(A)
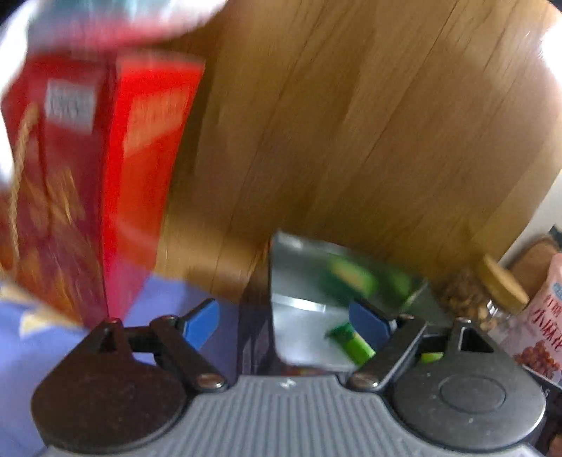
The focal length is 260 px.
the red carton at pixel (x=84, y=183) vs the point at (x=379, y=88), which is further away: point at (x=379, y=88)
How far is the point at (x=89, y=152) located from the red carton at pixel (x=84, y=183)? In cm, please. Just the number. 1.7
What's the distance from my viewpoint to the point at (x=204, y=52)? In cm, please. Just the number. 16.2
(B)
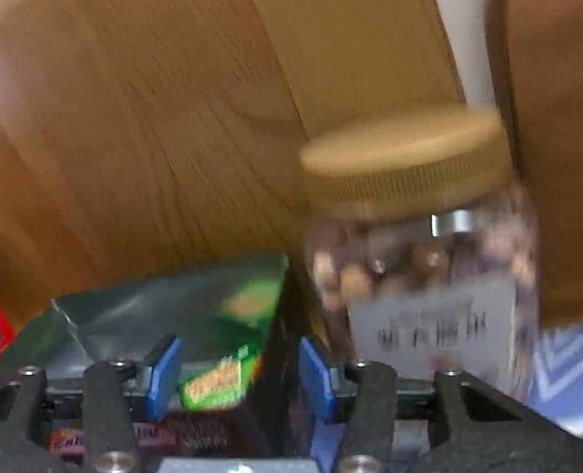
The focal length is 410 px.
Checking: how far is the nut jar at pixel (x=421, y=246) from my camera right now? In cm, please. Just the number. 12.4
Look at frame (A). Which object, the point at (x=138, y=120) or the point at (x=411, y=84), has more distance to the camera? point at (x=411, y=84)
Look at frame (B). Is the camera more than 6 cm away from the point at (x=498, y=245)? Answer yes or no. yes
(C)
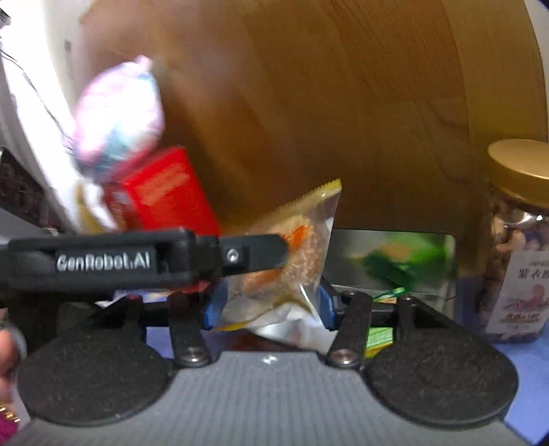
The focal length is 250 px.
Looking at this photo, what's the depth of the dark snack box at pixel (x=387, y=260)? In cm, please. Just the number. 21.1
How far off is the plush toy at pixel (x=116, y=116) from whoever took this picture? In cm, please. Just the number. 23.8
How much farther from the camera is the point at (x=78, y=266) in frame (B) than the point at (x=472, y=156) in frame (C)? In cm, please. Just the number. 14.8
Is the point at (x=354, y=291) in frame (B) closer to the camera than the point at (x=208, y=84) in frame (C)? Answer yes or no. yes
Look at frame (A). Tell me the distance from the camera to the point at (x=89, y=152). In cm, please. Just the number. 8.5
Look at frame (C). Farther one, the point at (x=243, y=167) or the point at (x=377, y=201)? point at (x=243, y=167)
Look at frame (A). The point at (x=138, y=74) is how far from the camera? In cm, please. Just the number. 8.1
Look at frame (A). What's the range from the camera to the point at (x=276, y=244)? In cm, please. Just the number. 21.0
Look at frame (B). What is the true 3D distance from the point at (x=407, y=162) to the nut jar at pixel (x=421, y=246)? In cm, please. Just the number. 2.6
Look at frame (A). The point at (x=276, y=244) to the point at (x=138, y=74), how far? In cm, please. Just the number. 15.8
